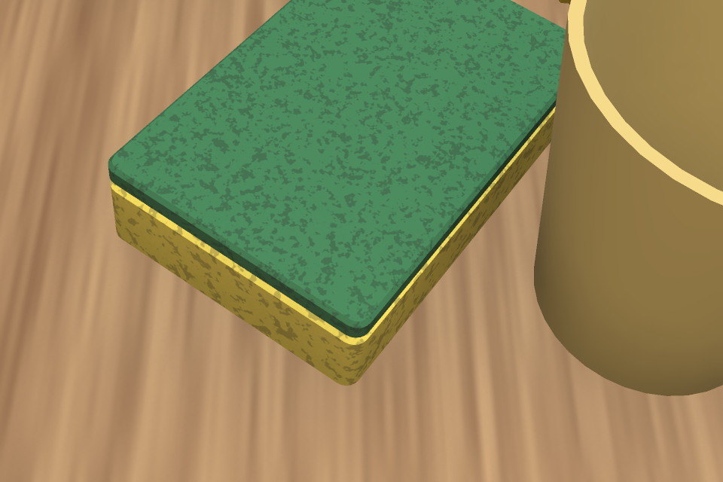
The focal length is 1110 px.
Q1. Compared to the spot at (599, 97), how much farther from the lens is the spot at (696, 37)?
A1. 54 millimeters

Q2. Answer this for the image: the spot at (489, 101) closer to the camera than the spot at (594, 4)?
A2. no

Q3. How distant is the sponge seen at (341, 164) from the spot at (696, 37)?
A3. 87 millimeters

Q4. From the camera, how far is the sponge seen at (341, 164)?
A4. 258 millimeters

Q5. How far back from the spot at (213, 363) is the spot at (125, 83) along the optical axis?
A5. 47 millimeters

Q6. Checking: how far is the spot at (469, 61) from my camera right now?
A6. 282 millimeters

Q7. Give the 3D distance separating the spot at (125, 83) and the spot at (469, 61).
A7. 95 millimeters

